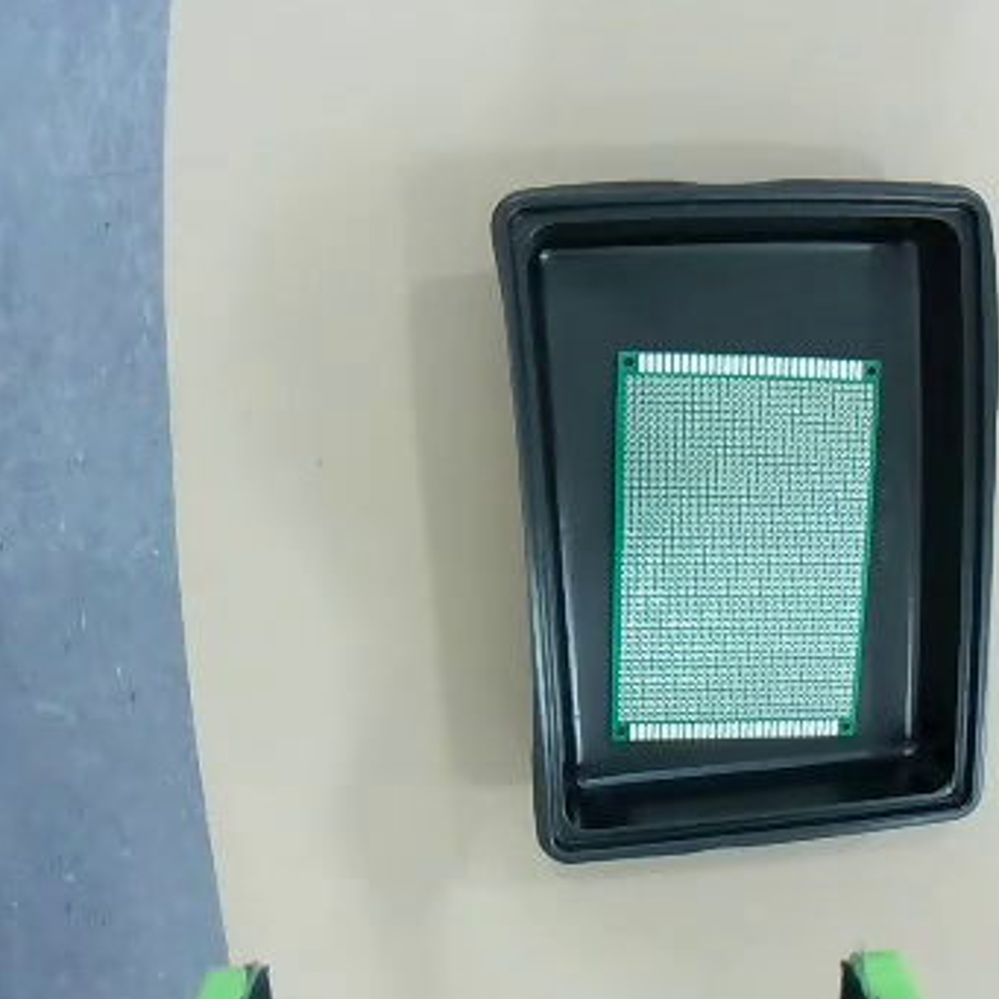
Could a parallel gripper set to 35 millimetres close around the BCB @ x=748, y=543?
No
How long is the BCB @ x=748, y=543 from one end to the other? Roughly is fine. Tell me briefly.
Best guess, 118 millimetres.
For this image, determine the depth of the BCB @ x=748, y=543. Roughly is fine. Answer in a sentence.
I'd estimate 315 millimetres.
